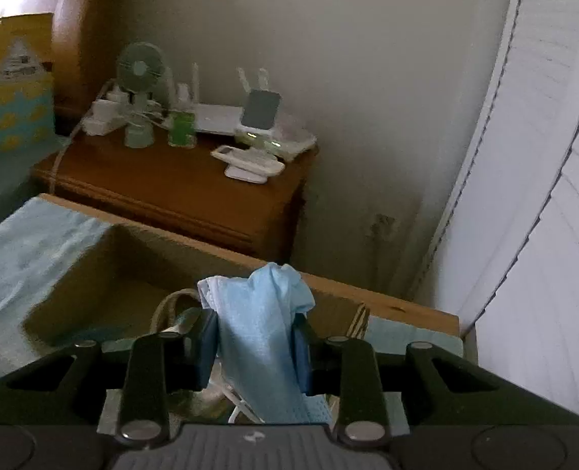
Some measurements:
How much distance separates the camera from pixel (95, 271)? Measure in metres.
0.29 m
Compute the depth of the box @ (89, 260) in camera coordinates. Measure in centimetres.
28 cm
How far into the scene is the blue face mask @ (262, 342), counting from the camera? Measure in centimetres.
13 cm
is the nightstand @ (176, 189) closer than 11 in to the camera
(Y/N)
N
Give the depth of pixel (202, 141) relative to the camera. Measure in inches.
30 in
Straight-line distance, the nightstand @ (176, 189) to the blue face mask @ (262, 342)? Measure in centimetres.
52 cm
